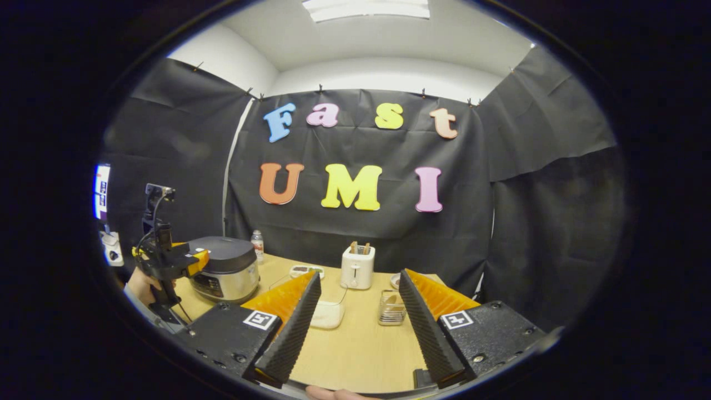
**Question:** Estimate how far from the lens the surface at column 238, row 218 is.
(A) 62.6 cm
(B) 108.3 cm
**Answer:** B

**Question:** Is the surface at column 364, row 300 further back in the scene than the surface at column 225, row 184?
(A) No
(B) Yes
**Answer:** A

**Question:** distance from camera to the surface at column 213, row 175?
(A) 191.8 cm
(B) 96.6 cm
(C) 380.9 cm
**Answer:** B

**Question:** The surface at column 421, row 174: how much farther than the surface at column 361, row 326?
(A) 134.4 cm
(B) 65.4 cm
(C) 45.6 cm
(D) 93.8 cm
**Answer:** B

**Question:** How much distance separates the camera from the surface at column 362, row 230?
(A) 104.0 cm
(B) 62.8 cm
**Answer:** A

